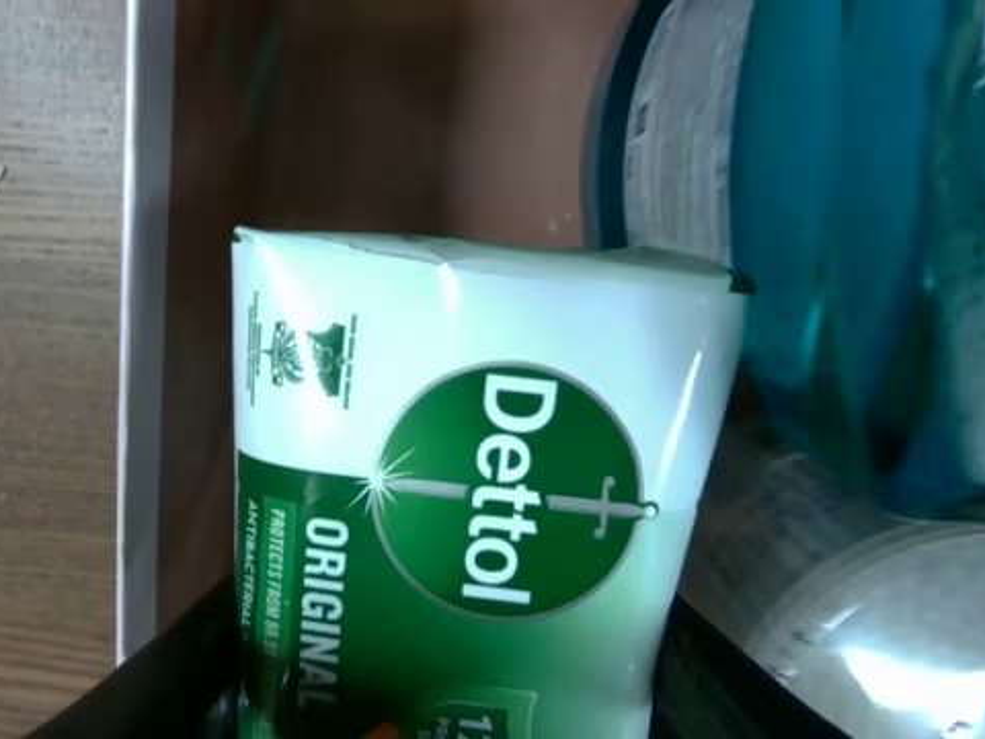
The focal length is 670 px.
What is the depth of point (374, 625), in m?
0.070
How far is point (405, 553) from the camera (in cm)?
6.8
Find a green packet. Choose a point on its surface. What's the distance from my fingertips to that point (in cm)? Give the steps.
Where the fingertips would meet: at (442, 606), depth ~ 9.5 cm
Green packet: at (481, 386), depth ~ 6.5 cm
Forward = object depth - fingertip depth = 6.5 - 9.5 = -3.0 cm
Right of the fingertips ~ 0.4 cm
Down from the fingertips ~ -3.2 cm
Total distance = sqrt(forward**2 + right**2 + down**2) = sqrt((-3.0)**2 + 0.4**2 + (-3.2)**2) = 4.4 cm
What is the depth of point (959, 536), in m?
0.115
